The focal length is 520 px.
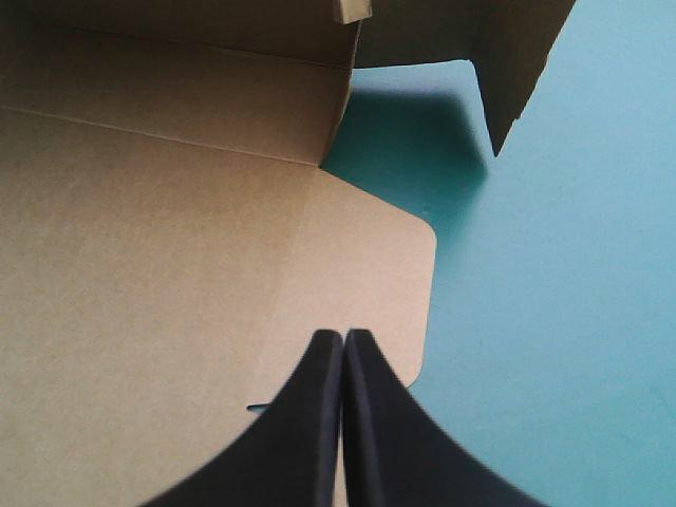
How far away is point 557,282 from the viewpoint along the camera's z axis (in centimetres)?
36.2

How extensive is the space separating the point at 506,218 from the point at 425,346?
0.12 metres

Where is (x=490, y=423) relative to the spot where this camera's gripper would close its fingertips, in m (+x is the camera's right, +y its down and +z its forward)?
(0.091, 0.084, 0.192)

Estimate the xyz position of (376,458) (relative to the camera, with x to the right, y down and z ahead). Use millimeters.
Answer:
(5, 31, 71)

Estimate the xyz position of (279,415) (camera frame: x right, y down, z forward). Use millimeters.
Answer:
(-9, 29, 82)

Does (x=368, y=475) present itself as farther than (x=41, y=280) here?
No

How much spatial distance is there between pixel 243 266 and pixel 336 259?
0.06 meters

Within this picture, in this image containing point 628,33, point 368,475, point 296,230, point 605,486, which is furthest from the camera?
point 628,33

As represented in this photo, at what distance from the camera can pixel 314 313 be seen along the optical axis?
1.117 ft

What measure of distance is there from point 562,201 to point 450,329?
0.14 m

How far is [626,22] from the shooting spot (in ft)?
1.65

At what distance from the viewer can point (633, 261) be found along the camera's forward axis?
37.4cm

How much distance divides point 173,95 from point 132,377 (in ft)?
0.75

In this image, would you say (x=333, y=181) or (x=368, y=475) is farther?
(x=333, y=181)

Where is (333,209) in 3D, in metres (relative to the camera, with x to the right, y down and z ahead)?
(-0.003, -0.014, 0.381)

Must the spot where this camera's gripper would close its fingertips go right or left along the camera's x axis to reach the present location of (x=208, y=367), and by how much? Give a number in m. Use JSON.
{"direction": "left", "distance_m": 0.080}

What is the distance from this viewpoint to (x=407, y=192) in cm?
39.3

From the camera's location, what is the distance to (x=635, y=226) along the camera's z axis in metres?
0.39

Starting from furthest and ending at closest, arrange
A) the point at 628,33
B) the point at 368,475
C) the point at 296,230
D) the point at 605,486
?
1. the point at 628,33
2. the point at 296,230
3. the point at 605,486
4. the point at 368,475

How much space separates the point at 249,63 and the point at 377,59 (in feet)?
0.36

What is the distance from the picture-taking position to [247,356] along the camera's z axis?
32.4 cm

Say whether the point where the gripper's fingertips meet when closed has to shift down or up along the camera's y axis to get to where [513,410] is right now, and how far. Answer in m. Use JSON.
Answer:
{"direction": "down", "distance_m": 0.078}

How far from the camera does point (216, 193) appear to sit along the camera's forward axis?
0.38 meters

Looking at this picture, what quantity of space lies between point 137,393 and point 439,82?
0.34 metres

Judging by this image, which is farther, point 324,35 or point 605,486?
point 324,35

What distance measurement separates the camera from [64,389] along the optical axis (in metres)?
0.31

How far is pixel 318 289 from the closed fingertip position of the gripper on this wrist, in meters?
0.23
